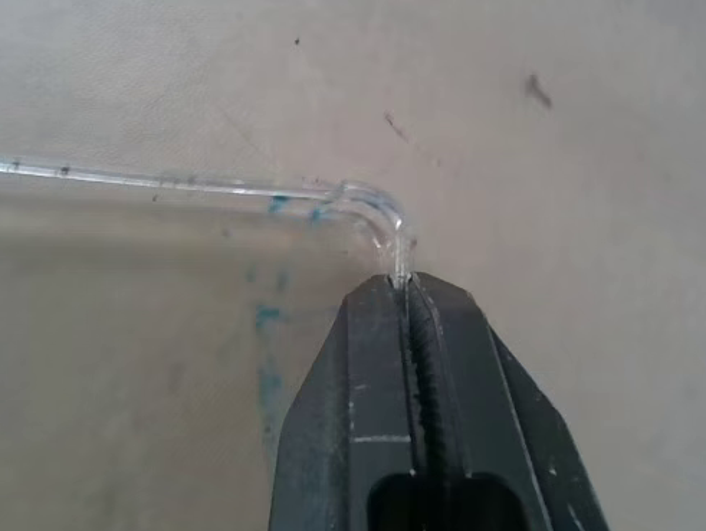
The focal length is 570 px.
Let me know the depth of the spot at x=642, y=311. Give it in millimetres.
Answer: 121 millimetres
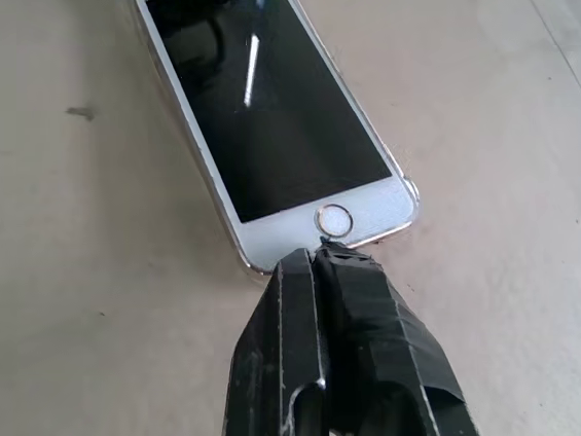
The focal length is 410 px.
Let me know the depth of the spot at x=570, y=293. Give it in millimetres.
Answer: 151 millimetres
